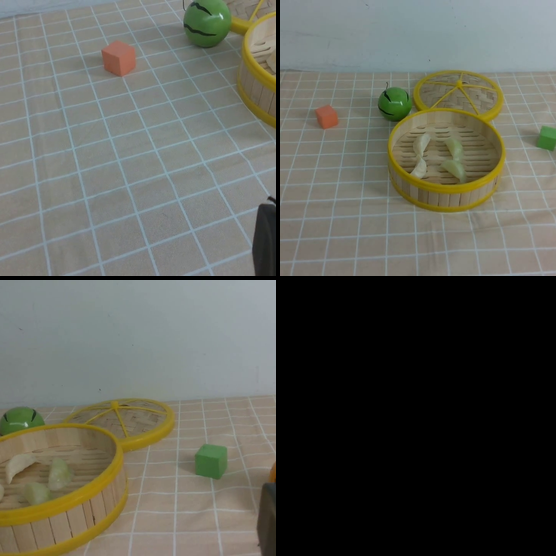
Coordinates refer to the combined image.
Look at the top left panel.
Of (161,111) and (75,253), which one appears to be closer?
(75,253)

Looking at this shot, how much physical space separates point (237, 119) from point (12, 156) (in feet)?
0.942

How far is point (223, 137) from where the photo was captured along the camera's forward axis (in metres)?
0.431

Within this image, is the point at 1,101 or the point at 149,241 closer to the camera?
the point at 149,241

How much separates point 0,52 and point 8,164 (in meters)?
0.253

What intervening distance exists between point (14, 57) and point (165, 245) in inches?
16.02

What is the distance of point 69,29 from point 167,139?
12.63 inches

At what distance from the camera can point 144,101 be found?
0.488 metres

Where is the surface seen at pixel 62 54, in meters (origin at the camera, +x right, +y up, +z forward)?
(-0.123, 0.137, 0.580)

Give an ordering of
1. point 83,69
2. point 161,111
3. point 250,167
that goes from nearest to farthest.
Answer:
1. point 250,167
2. point 161,111
3. point 83,69

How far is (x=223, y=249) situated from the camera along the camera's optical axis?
0.330 meters

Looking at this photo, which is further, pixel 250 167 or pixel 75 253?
pixel 250 167

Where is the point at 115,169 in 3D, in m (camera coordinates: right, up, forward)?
(-0.026, -0.037, 0.406)

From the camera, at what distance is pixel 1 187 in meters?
0.398

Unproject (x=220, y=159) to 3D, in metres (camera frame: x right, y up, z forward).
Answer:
(0.098, -0.025, 0.407)

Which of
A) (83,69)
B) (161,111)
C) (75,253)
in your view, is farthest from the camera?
(83,69)

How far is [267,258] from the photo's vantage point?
94 millimetres

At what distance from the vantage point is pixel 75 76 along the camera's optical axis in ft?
1.756

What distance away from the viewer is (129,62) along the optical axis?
1.727 ft

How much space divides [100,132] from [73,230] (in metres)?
0.140

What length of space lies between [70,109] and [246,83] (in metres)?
0.240

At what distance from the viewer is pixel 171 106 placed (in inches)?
18.81

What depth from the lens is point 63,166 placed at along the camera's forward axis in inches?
16.28
